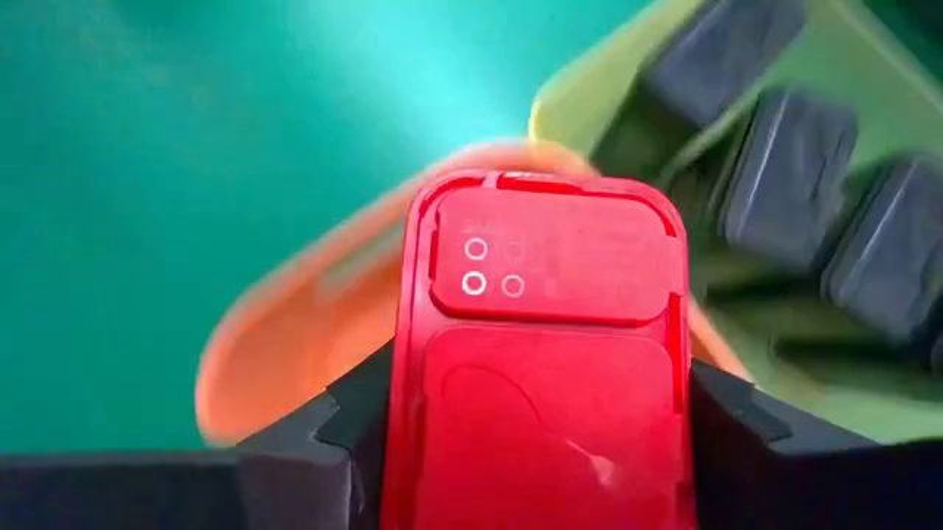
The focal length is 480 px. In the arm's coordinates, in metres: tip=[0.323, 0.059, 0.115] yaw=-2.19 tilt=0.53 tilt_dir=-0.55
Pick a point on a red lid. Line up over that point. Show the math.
Red lid: pixel (548, 367)
Going straight down, the gripper lands at: (524, 348)
Error right in the image ~ 0.002 m
Error up in the image ~ -0.003 m
Image right, in the arm's axes = (cos(yaw), sin(yaw)) = (cos(-2.19), sin(-2.19)) = (-0.580, -0.814)
Image up, in the arm's axes = (-sin(yaw), cos(yaw)) = (0.814, -0.580)
Move = error right * image right + error up * image up = 0.002 * (-0.580, -0.814) + (-0.003) * (0.814, -0.580) = (-0.004, 0.000) m
Target = tip + move = (0.323, 0.059) + (-0.004, 0.000) = (0.319, 0.059) m
Distance to move = sqrt((-0.004)**2 + 0.000**2) = 0.004 m
Lined up before the move (within 0.02 m)? 0.004 < 0.02, so yes
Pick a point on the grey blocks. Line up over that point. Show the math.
Grey blocks: pixel (790, 168)
Going straight down, the gripper lands at: (524, 348)
Error right in the image ~ 0.086 m
Error up in the image ~ 0.055 m
Image right, in the arm's axes = (cos(yaw), sin(yaw)) = (cos(-2.19), sin(-2.19)) = (-0.580, -0.814)
Image up, in the arm's axes = (-sin(yaw), cos(yaw)) = (0.814, -0.580)
Move = error right * image right + error up * image up = 0.086 * (-0.580, -0.814) + 0.055 * (0.814, -0.580) = (-0.005, -0.102) m
Target = tip + move = (0.323, 0.059) + (-0.005, -0.102) = (0.318, -0.043) m
Distance to move = sqrt((-0.005)**2 + (-0.102)**2) = 0.102 m
Lined up before the move (within 0.02 m)? 0.102 >= 0.02, so no
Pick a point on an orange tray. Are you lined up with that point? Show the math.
Orange tray: pixel (295, 354)
Going straight down, the gripper lands at: (524, 348)
Error right in the image ~ -0.091 m
Error up in the image ~ -0.003 m
Image right, in the arm's axes = (cos(yaw), sin(yaw)) = (cos(-2.19), sin(-2.19)) = (-0.580, -0.814)
Image up, in the arm's axes = (-sin(yaw), cos(yaw)) = (0.814, -0.580)
Move = error right * image right + error up * image up = -0.091 * (-0.580, -0.814) + (-0.003) * (0.814, -0.580) = (0.050, 0.076) m
Target = tip + move = (0.323, 0.059) + (0.050, 0.076) = (0.373, 0.135) m
Distance to move = sqrt(0.050**2 + 0.076**2) = 0.091 m
Lined up (within 0.02 m)? 0.091 >= 0.02, so no
